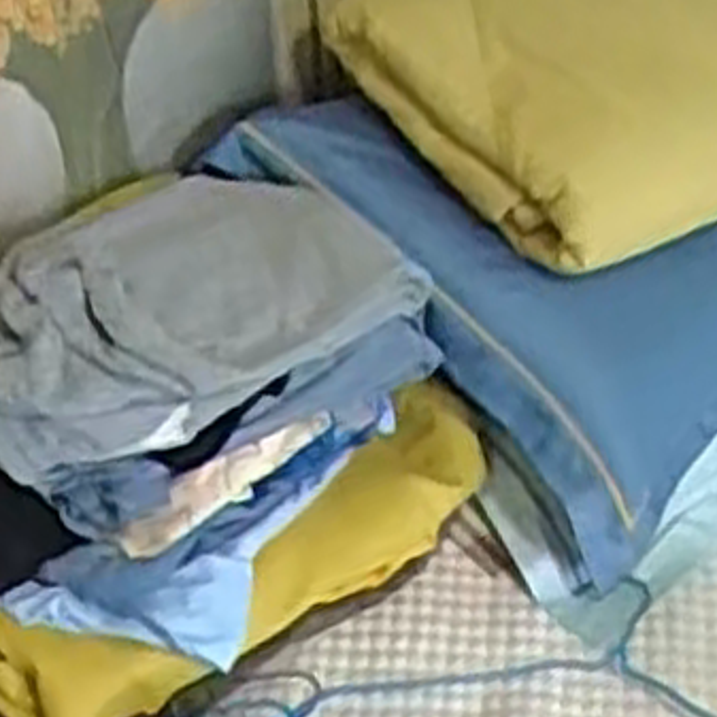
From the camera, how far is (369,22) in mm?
1175

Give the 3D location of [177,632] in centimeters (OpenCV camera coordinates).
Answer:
(-12.4, 18.8, 107.3)

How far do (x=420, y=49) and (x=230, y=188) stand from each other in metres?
0.189

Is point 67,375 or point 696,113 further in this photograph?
point 696,113

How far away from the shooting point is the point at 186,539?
1.111 metres

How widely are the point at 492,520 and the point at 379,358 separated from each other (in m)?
0.189

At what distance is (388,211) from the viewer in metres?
1.206

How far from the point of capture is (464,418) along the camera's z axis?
1245 mm

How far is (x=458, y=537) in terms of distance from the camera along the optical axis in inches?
50.36

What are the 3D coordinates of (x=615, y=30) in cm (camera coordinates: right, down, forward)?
(18.8, -23.8, 120.9)

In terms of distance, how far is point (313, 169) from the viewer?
1200 millimetres

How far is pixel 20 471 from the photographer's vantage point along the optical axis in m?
1.077

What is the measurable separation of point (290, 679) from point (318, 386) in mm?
217

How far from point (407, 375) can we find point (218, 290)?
159mm

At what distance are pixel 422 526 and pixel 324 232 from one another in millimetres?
244

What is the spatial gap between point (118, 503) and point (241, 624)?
0.122 meters

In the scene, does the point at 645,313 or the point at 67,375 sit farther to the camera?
the point at 645,313

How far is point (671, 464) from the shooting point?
4.148 feet

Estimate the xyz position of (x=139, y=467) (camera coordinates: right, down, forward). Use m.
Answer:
(-0.151, 0.075, 1.087)

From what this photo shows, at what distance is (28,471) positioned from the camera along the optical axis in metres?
1.068
